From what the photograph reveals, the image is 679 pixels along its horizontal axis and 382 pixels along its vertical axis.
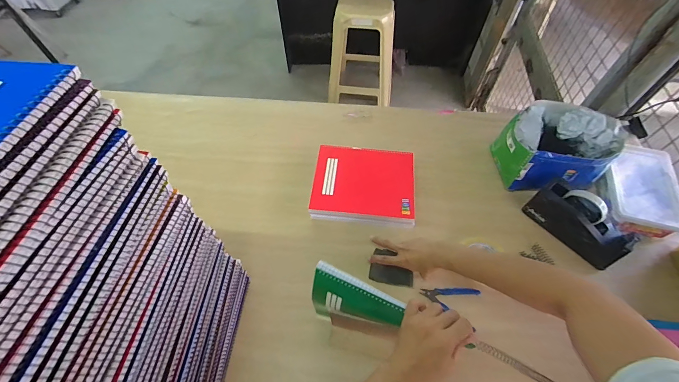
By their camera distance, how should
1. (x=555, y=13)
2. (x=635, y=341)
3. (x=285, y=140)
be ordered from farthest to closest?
1. (x=555, y=13)
2. (x=285, y=140)
3. (x=635, y=341)

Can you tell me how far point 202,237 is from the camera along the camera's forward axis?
468 millimetres

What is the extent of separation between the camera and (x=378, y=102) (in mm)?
2362

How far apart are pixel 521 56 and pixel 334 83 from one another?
1.24 meters

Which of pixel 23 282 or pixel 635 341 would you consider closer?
pixel 23 282

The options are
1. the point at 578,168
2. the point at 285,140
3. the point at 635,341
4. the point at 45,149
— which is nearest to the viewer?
the point at 45,149

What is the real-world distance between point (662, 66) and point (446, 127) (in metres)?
0.56

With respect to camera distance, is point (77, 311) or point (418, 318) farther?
point (418, 318)

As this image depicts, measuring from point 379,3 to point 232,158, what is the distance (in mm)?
1671

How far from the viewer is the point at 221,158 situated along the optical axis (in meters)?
0.88

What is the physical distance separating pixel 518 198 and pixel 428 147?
11.08 inches

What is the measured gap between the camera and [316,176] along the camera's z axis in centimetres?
80.2

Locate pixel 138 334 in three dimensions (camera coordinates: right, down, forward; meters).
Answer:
(-0.220, 0.158, 0.338)

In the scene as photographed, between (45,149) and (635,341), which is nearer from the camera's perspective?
(45,149)

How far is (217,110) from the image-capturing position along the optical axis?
956mm

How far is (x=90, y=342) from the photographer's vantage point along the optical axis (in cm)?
28.3

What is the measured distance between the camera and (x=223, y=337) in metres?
0.57

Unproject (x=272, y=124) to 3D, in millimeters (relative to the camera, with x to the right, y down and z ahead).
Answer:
(-205, -204, 940)

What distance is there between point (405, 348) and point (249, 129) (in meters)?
0.75

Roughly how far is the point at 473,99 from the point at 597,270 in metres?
1.96

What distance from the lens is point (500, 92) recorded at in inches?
84.22

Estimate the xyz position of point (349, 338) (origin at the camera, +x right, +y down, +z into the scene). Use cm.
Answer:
(1.9, 29.2, 61.3)

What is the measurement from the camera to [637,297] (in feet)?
2.44
